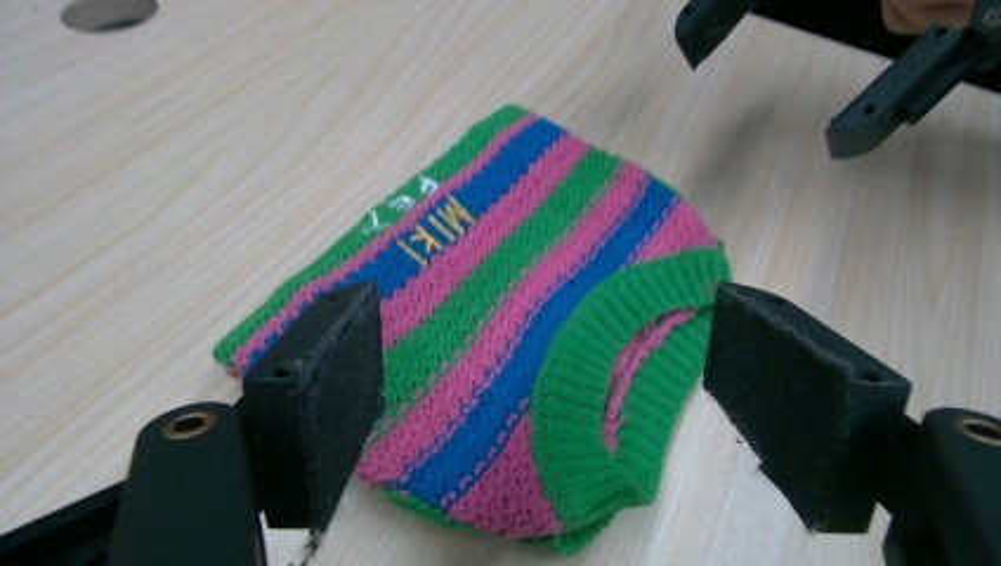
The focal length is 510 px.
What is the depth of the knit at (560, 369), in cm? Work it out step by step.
Real size ≈ 13.2 cm
Edge pixels: (369, 213), (665, 454)
Size in pixels = √((665 - 369)² + (454 - 213)²) = 382 px
Depth = focal length × real size / size in pixels = 510 × 13.2 / 382 = 17.6 cm
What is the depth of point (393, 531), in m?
0.148
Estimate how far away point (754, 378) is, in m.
0.087
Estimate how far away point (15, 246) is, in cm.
19.4
